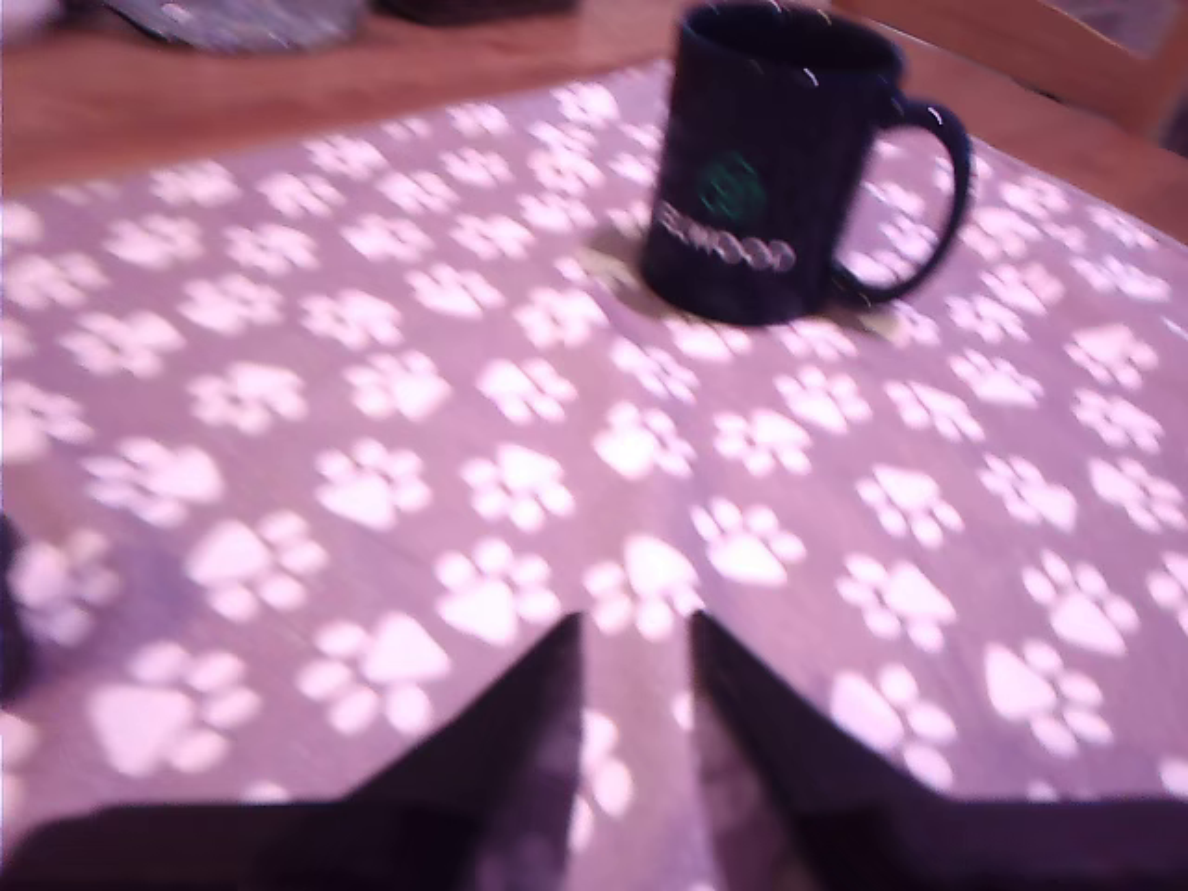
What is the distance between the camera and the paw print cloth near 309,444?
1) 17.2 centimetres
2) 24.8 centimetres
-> 2)
